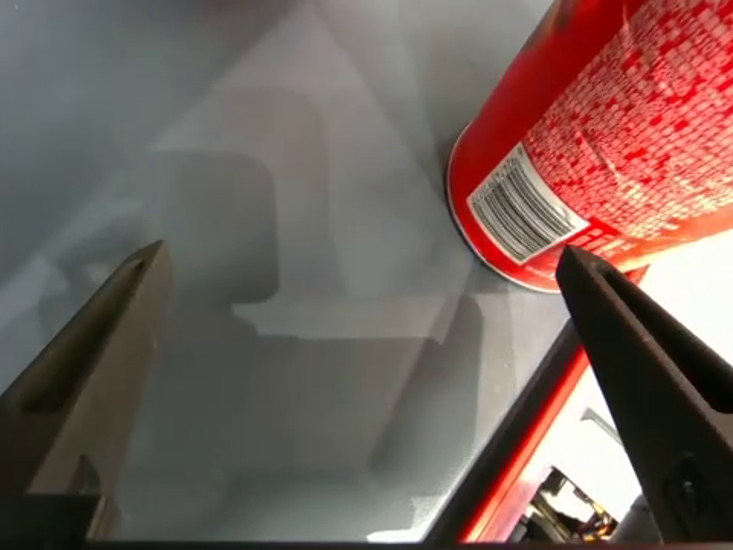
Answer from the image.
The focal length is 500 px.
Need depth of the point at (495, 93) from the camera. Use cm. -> approximately 12.6 cm
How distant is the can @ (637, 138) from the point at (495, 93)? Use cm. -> approximately 4.4 cm
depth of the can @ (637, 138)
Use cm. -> approximately 9.1 cm
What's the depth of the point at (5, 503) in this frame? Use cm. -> approximately 6.1 cm
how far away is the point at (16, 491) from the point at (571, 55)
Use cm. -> approximately 11.4 cm
